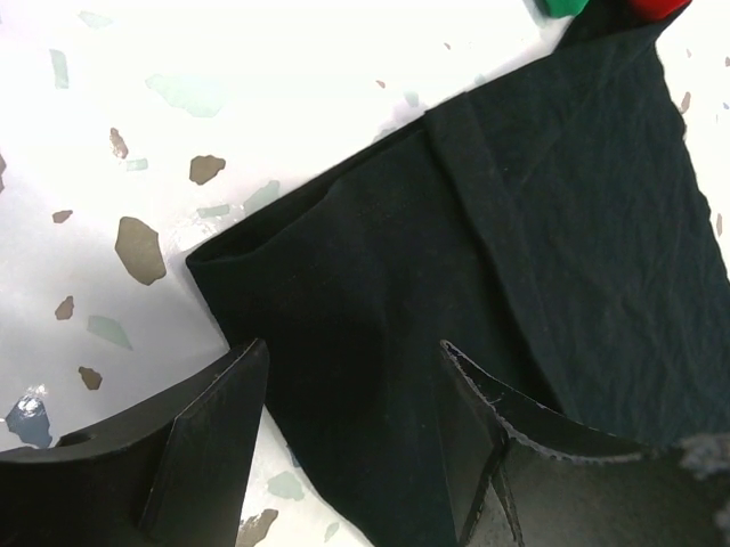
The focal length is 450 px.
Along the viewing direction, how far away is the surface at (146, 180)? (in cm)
13.4 centimeters
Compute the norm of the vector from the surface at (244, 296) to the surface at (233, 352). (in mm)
23 millimeters
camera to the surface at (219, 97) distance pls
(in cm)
14.4 centimeters
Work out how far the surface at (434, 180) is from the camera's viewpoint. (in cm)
18.8 centimeters
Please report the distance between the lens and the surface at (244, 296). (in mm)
147 millimeters
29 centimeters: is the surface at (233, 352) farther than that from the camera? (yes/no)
No
